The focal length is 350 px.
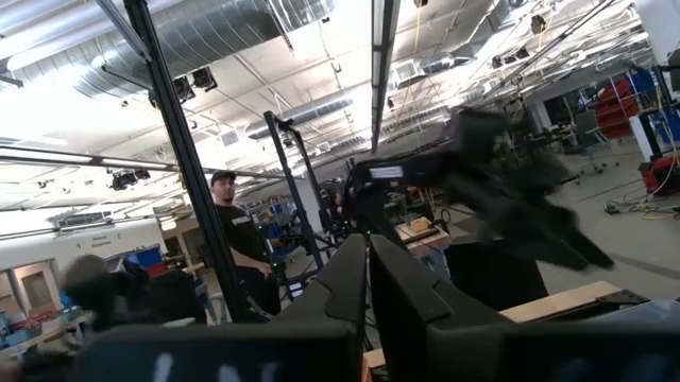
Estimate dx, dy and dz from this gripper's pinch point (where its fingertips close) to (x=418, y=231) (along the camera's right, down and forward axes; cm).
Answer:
(49.8, 26.0, 206.8)

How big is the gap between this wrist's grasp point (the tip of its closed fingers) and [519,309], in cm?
81.9

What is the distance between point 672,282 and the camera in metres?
2.172

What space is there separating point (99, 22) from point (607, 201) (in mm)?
5271

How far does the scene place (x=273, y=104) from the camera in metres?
4.872

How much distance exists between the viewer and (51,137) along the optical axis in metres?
3.468

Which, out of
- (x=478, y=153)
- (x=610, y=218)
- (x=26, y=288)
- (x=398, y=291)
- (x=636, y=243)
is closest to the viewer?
(x=398, y=291)

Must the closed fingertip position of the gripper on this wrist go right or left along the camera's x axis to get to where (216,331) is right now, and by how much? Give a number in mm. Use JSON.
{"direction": "left", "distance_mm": 23}

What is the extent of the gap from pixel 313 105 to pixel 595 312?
15.531 ft

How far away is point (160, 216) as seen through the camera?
17.588 ft

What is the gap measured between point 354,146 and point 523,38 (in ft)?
9.708

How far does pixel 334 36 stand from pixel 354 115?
5.809 feet

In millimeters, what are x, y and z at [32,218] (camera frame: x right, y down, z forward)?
(-4354, 432, 4845)

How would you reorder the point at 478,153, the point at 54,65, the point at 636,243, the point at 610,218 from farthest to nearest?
the point at 610,218 → the point at 636,243 → the point at 54,65 → the point at 478,153

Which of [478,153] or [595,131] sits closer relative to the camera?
[478,153]

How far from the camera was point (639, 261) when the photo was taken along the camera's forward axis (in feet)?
8.404

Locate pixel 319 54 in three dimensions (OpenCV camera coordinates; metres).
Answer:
(-0.210, -1.514, 3.889)

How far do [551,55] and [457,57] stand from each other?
5.081 ft

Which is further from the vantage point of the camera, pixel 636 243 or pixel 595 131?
pixel 595 131

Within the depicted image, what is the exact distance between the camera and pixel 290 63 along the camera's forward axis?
3891mm

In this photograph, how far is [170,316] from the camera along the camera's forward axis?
7.913ft

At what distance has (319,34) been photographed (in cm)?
347.1

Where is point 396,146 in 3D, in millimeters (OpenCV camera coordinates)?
(935, -651, 5448)

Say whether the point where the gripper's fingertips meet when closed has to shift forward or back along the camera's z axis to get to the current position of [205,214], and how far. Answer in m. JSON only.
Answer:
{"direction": "forward", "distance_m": 0.599}

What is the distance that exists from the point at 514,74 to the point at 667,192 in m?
2.618

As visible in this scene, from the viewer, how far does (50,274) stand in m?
4.763
